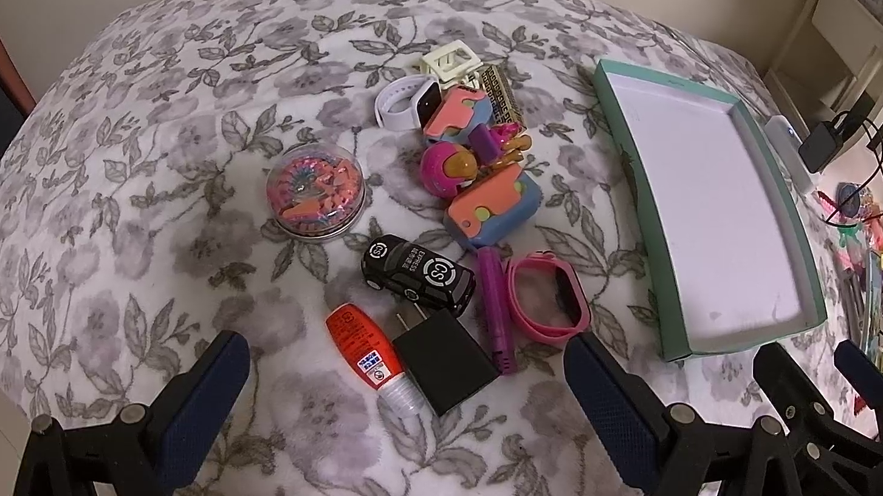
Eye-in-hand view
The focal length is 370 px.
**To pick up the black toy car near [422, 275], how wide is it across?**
0.033 metres.

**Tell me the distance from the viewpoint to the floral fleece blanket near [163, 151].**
0.307 metres.

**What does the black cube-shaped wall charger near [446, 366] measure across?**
0.039 metres.

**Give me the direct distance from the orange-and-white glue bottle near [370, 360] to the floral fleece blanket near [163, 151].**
0.285 metres.

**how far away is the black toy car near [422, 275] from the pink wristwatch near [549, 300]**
0.091 metres.

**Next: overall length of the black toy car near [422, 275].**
0.073 metres.

